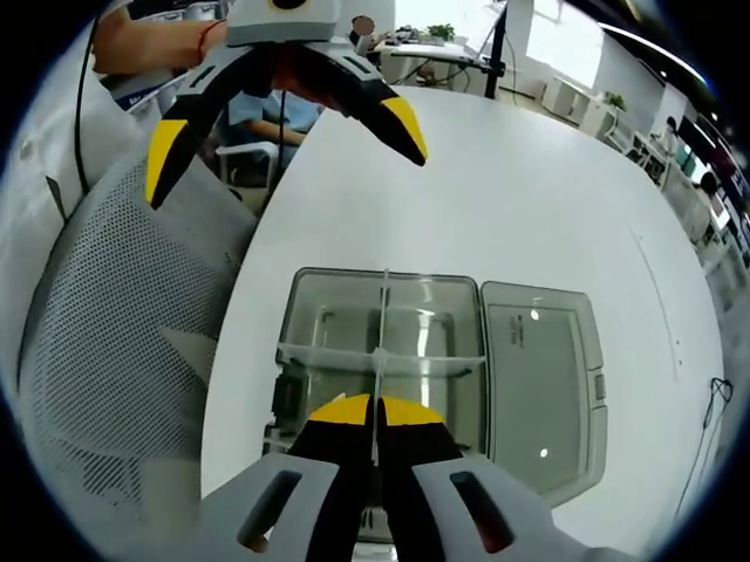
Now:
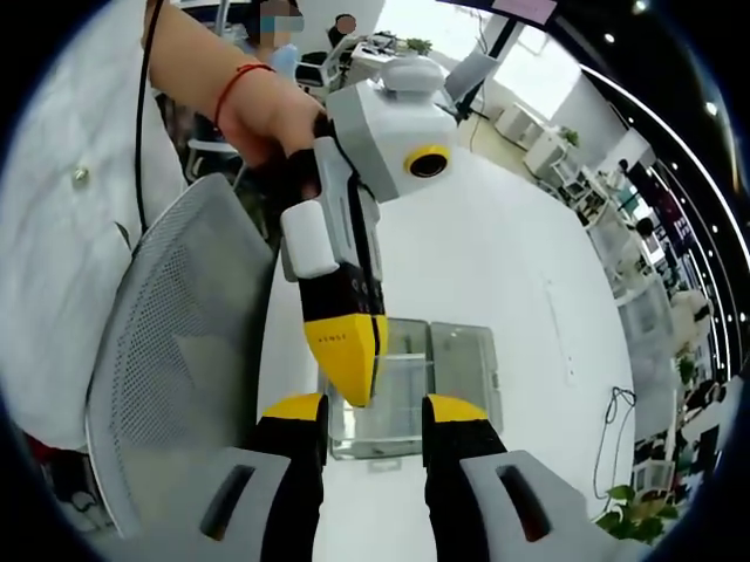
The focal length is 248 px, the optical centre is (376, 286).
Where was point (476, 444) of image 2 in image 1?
on the gripper
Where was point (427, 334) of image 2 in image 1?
[476, 305]
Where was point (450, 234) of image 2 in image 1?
[506, 176]
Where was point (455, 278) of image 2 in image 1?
[522, 227]
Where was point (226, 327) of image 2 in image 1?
[180, 306]
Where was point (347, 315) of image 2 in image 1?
moved
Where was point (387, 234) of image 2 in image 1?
[415, 179]
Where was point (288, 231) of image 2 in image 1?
moved
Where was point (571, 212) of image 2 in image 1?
[639, 168]
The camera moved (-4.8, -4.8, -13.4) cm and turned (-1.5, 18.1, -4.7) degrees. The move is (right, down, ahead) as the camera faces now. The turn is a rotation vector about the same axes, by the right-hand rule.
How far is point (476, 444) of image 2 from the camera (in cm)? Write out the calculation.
In image 1: it moves with the camera, so can't triangulate
Depth ≈ 6.2 cm
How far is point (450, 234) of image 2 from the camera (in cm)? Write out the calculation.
In image 1: (506, 176)
Lens distortion: too large to triangulate
Depth ≈ 45.5 cm
